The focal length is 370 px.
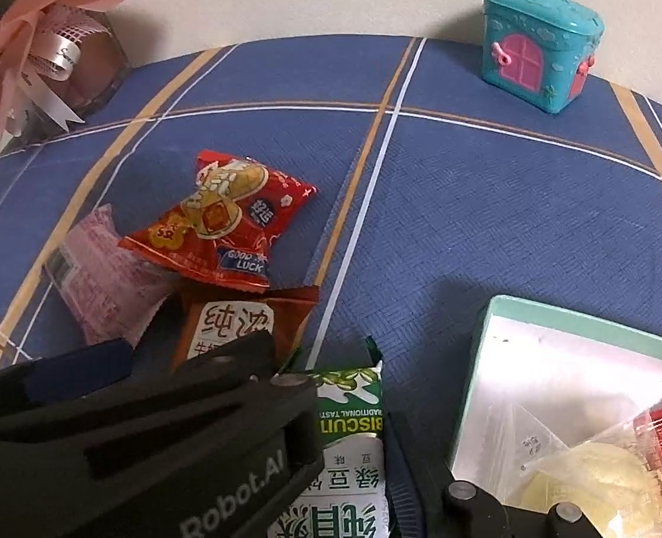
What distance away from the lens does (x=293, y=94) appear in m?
0.259

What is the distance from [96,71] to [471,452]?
0.506 m

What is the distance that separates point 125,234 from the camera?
208 mm

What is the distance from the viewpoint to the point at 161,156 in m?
0.246

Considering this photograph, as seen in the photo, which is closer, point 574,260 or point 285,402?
point 285,402

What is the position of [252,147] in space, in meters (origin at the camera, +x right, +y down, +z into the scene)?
(-0.050, -0.081, 0.229)

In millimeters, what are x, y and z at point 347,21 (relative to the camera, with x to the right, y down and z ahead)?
(18, -256, 314)

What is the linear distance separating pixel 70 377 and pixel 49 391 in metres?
0.013

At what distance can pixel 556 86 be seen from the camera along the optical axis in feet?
0.658

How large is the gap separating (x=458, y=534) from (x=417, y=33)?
1.268 feet

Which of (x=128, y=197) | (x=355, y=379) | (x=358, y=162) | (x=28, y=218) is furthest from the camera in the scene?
(x=28, y=218)

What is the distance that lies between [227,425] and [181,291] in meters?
0.109

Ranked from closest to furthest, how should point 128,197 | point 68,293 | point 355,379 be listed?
point 355,379 < point 68,293 < point 128,197

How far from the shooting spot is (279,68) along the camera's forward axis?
0.961 ft

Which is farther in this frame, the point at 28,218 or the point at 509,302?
the point at 28,218

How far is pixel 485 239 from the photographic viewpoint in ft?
0.544

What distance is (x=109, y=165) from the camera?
26.1cm

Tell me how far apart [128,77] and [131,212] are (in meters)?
0.313

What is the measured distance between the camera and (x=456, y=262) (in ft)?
0.530

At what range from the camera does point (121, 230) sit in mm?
211

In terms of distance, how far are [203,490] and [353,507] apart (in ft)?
0.213

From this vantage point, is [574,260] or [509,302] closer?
[509,302]

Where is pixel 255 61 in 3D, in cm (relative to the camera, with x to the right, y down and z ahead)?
(-7.1, -20.8, 31.4)
